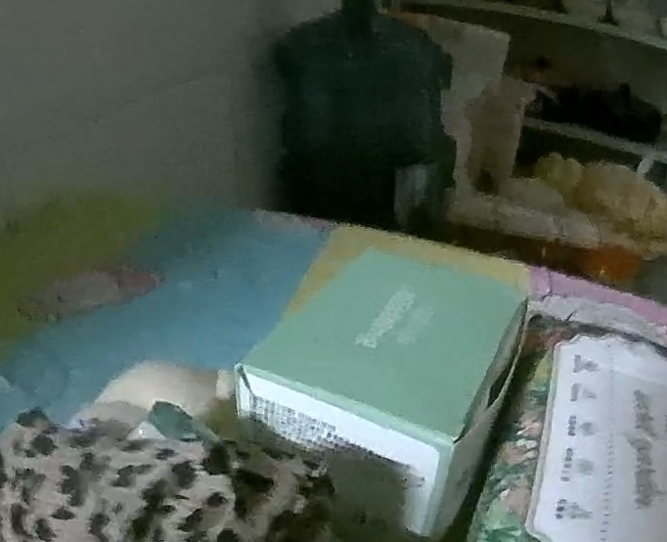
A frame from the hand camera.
Between pixel x=112, y=352 and pixel x=615, y=34, the object deeper in the scene is pixel x=615, y=34.
distance from pixel x=615, y=34 to pixel x=112, y=352 is roughly 1.815 meters
Comparing pixel x=610, y=30 and pixel x=41, y=481, the more distant object is pixel x=610, y=30.
From where the picture was taken, pixel x=453, y=412 is about 0.148 meters away.
From the lens, pixel x=117, y=231 is about 0.405 meters away.
From pixel x=644, y=203 to pixel x=117, y=231 it is 1.021 meters.
The photo places pixel x=644, y=203 at a depth of 1.068 meters.
The actual distance between pixel x=453, y=412 and pixel x=41, y=481 is close to 0.101 meters.
